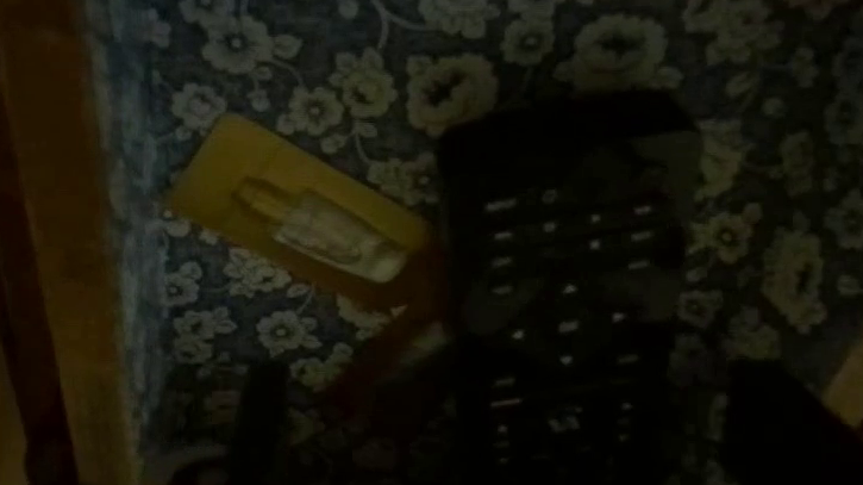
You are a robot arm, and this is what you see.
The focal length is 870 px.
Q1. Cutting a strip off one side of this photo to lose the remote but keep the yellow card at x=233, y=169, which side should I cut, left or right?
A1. Right

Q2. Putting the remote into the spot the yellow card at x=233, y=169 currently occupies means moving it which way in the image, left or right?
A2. Left

